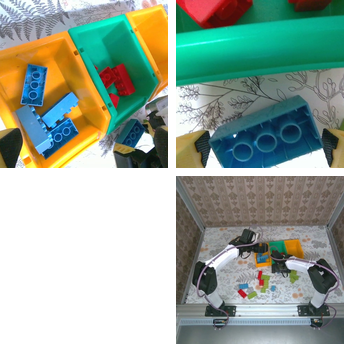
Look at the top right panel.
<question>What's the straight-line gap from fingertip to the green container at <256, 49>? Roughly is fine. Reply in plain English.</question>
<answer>From the fingertips, the distance to the green container at <256, 49> comes to 6cm.</answer>
